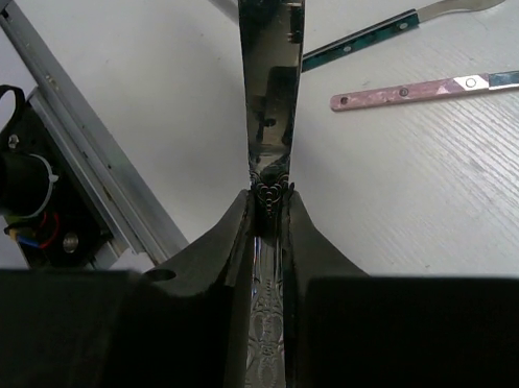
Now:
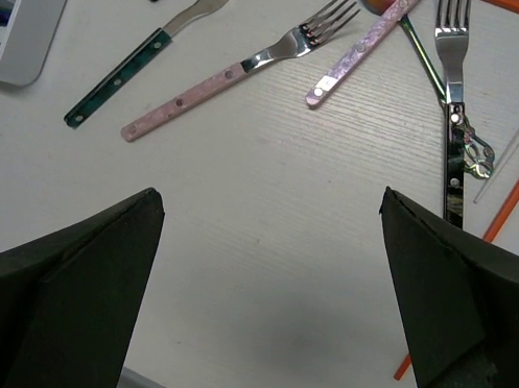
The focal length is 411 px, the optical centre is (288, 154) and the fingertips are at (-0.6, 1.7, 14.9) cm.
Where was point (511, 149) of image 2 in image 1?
out of view
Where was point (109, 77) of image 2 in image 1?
[341, 41]
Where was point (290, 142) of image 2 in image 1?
[509, 181]
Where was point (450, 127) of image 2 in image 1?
out of view
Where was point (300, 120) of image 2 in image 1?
out of view
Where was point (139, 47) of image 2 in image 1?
[384, 22]
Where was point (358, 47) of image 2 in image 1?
out of view
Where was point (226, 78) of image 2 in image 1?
[464, 86]
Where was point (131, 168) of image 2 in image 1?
[324, 138]
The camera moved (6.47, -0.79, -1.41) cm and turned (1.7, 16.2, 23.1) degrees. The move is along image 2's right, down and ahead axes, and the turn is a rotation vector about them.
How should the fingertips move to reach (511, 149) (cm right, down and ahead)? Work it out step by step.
Match in image 1: out of view, so can't triangulate
Estimated depth ≈ 29.4 cm
Right of the camera ≈ 16.1 cm
Down from the camera ≈ -0.3 cm
From the fingertips = (right, down, depth) - fingertips = (16.1, -0.3, 29.4) - (-0.6, 1.7, 14.9) = (16.7, -2.0, 14.5) cm
Between the fingers? no
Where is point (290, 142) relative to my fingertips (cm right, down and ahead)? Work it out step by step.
Match in image 1: (509, 181)
Lens distortion: small
Corrected for the turn = (509, 181) rotated by (-1.7, -16.2, -23.1) degrees = (375, 131)
Parallax in x = 375 - 290 = 85 px
Pixels from centre = 375 - 288 = 87 px
Depth = (focal length * move right - pixels from centre * move ahead) / parallax = (411 * 6.47 - 87 * (-1.41)) / 85 = (2659.17 - (-122.67)) / 85 = 2781.84 / 85 = 32.7 cm
Right of the camera = (x - centre x) * depth / focal length = (290 - 288) * 32.7 / 411 = 0.2 cm
Down from the camera = (y - centre y) * depth / focal length = (142 - 154) * 32.7 / 411 = -1.0 cm
From the fingertips = (right, down, depth) - fingertips = (0.2, -1.0, 32.7) - (-0.6, 1.7, 14.9) = (0.8, -2.7, 17.8) cm
Between the fingers? no
